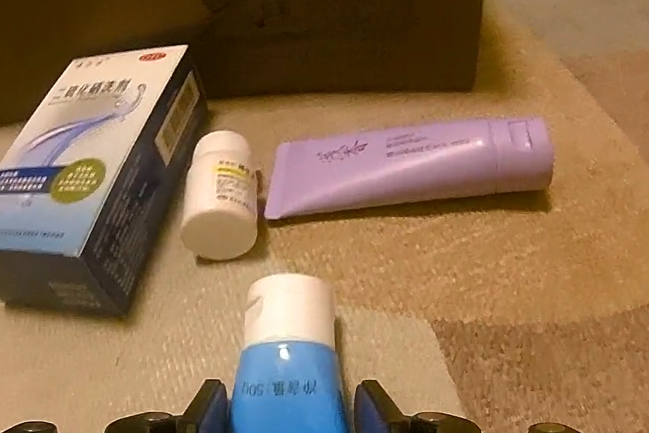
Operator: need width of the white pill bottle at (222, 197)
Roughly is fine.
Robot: Approximately 3cm
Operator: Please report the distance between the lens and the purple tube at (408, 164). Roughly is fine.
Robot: Approximately 19cm
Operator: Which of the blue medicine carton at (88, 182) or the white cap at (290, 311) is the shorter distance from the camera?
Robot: The white cap
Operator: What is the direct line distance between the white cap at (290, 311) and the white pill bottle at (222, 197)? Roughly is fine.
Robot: Approximately 6cm
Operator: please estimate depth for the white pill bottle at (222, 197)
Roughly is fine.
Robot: Approximately 19cm
